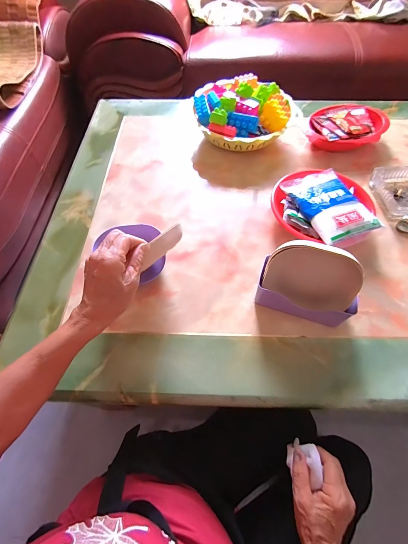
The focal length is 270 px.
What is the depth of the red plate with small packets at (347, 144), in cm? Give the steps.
Edges: (305, 132), (390, 124)
Physical size ≈ 20.5 cm
Size in pixels = √((390 - 305)² + (132 - 124)²) = 85 px
Distance = focal length · physical size / size in pixels = 270 · 20.5 / 85 = 65.1 cm
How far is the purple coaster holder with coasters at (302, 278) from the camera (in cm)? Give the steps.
Edges: (260, 273), (357, 303)
Physical size ≈ 15.6 cm
Size in pixels = √((357 - 260)² + (303 - 273)²) = 102 px
Distance = focal length · physical size / size in pixels = 270 · 15.6 / 102 = 41.3 cm
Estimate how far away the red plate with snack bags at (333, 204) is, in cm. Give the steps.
Edges: (279, 181), (379, 228)
Physical size ≈ 21.5 cm
Size in pixels = √((379 - 279)² + (228 - 181)²) = 110 px
Distance = focal length · physical size / size in pixels = 270 · 21.5 / 110 = 52.8 cm
